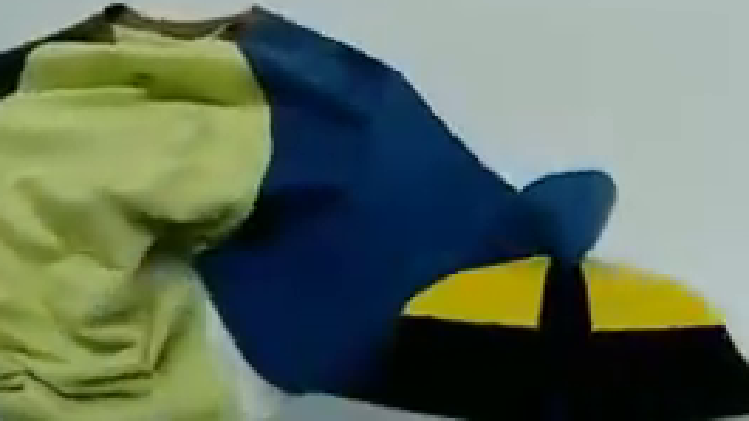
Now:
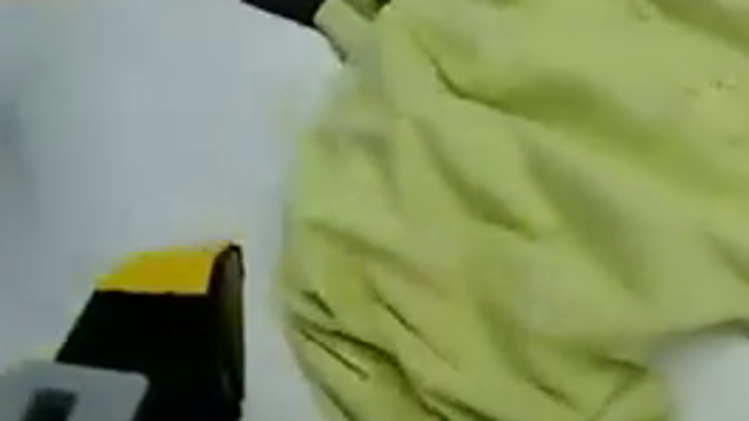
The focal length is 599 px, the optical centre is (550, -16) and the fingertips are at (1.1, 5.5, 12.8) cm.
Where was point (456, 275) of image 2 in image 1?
[40, 304]
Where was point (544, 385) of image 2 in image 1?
[107, 346]
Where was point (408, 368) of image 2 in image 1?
[42, 375]
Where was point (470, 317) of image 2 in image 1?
[54, 326]
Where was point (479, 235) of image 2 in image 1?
[38, 272]
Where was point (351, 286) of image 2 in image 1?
out of view
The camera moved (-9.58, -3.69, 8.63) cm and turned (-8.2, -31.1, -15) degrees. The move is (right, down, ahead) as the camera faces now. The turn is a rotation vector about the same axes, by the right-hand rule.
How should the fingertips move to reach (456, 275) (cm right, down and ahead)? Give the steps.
In image 1: (40, 304)
Lens distortion: too large to triangulate
Depth ≈ 18.6 cm
Right of the camera ≈ -3.2 cm
Down from the camera ≈ 10.0 cm
Offset = (right, down, depth) − fingertips = (-3.2, 10.0, 18.6) − (1.1, 5.5, 12.8) = (-4.3, 4.5, 5.8) cm
Between the fingers? no
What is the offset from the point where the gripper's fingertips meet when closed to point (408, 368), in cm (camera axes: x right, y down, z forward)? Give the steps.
In image 1: (42, 375)
Lens distortion: too large to triangulate
Depth ≈ 16.2 cm
Right of the camera ≈ -4.6 cm
Down from the camera ≈ 12.5 cm
Offset = (right, down, depth) − fingertips = (-4.6, 12.5, 16.2) − (1.1, 5.5, 12.8) = (-5.7, 7.0, 3.4) cm
Between the fingers? no
